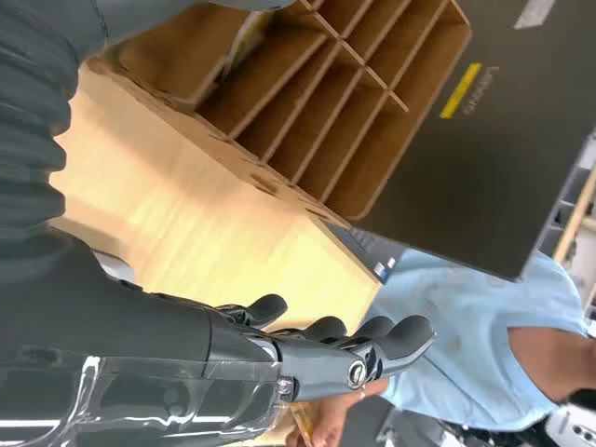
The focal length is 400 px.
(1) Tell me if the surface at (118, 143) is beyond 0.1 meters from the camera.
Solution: yes
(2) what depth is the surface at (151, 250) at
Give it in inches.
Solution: 12.7 inches
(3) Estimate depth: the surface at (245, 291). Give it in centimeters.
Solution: 41.5 centimeters
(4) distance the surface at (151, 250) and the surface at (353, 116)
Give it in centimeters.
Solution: 18.5 centimeters
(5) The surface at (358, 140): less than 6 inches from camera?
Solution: no
